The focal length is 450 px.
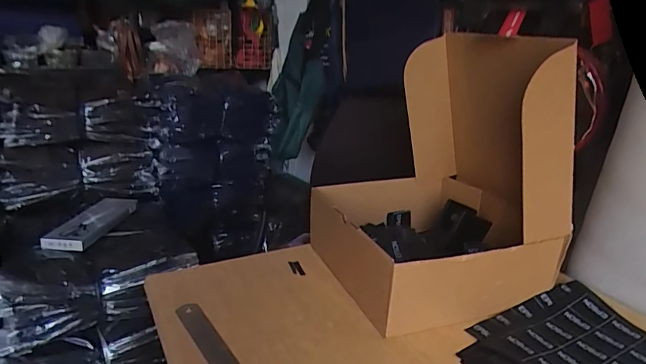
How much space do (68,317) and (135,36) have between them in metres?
1.152

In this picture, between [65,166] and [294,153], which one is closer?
[65,166]

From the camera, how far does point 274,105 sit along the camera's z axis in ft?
4.880

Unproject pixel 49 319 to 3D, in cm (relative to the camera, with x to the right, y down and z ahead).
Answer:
(-54.5, 27.3, 89.1)

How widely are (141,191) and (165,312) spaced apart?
2.816ft

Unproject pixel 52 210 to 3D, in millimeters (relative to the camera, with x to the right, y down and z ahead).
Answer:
(-721, 77, 1193)

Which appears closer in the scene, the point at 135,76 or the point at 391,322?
the point at 391,322

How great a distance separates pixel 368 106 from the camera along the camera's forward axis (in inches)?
54.15

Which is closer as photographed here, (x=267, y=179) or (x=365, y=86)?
(x=365, y=86)

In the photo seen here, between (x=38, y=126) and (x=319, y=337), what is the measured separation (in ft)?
3.452

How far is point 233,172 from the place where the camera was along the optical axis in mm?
1501

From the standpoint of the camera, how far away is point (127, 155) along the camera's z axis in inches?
52.01

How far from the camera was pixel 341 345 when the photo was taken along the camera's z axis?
525 mm

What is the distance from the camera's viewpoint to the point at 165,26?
1548mm

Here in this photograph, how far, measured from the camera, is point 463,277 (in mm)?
532

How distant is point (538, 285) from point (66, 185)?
3.919 ft

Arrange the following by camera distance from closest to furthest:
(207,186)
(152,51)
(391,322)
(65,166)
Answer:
(391,322) < (65,166) < (207,186) < (152,51)

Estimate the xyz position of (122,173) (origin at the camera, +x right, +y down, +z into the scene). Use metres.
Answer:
(-0.586, -0.026, 1.308)

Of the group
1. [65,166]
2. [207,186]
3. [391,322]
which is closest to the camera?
[391,322]

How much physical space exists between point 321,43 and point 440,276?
1086 mm

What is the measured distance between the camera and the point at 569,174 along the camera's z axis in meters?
0.553

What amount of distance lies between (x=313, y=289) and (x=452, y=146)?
0.366 meters

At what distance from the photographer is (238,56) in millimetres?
1724
